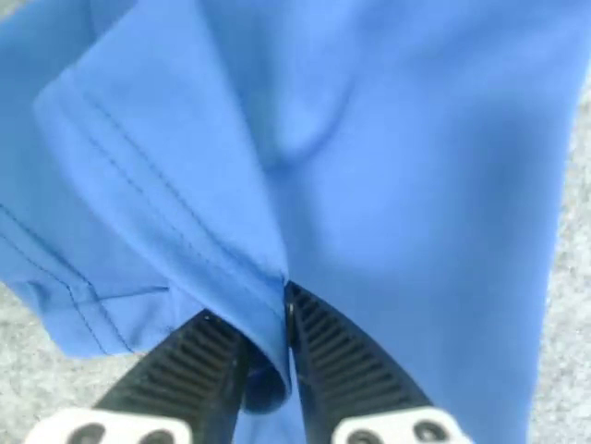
### Need the camera-distance difference: the blue shirt at pixel 388,157 minus pixel 190,418. In inches, please. A rough figure will do. Number only.
2

### Need the camera-distance difference: pixel 503,168 minus pixel 201,398. In inches, please. A rough figure will do. Number only.
2

### Which is farther from the spot the photo was taken from, pixel 26,348 or pixel 466,137?
pixel 26,348

### From the camera, how far is pixel 23,289, in inches? A rough figure will do. Number only.
6

### Check: pixel 442,342 nearer than 5 inches to camera? Return a boolean.
False

